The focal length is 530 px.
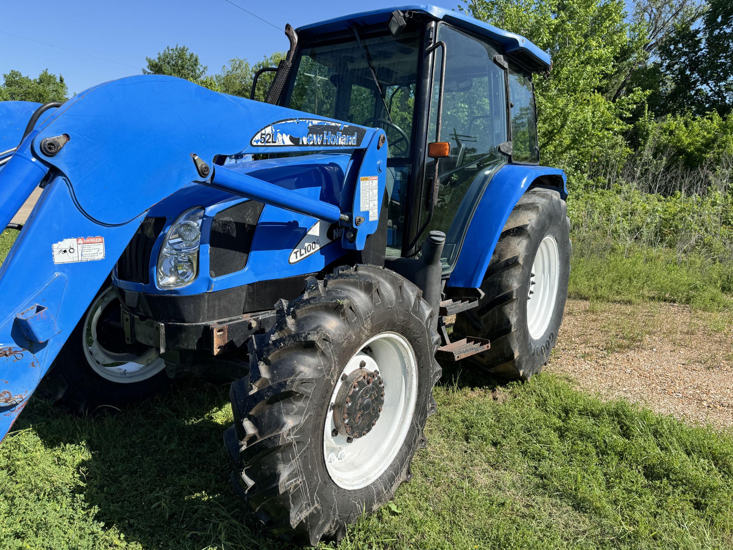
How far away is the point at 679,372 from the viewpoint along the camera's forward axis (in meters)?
3.96

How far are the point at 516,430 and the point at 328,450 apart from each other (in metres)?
1.32

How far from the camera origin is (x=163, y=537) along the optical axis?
2235mm

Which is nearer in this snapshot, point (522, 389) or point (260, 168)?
point (260, 168)

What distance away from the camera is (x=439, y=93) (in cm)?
296

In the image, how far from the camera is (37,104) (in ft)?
8.43

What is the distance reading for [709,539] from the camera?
2.25 m

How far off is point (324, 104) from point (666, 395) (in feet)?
9.90

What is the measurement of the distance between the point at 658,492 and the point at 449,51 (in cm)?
260

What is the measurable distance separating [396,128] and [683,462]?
2.38 metres

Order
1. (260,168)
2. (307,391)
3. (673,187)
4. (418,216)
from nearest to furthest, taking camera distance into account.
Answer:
(307,391), (260,168), (418,216), (673,187)

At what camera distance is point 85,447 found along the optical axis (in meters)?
2.84

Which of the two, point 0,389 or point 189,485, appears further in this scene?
point 189,485

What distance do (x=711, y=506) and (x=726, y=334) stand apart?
2864 millimetres

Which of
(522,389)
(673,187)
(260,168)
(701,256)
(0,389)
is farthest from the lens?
(673,187)

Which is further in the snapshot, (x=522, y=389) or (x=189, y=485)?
(x=522, y=389)

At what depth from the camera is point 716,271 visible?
6.48 meters

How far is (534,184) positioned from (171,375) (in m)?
3.06

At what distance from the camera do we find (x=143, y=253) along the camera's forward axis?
2319 millimetres

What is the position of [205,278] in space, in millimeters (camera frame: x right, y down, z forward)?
(-689, 14, 2248)

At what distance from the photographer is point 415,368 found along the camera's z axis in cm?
254

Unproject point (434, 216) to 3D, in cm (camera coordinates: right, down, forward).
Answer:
(42, -36, 325)

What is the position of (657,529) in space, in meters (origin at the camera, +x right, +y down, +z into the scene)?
(1.29, 1.13, 2.33)
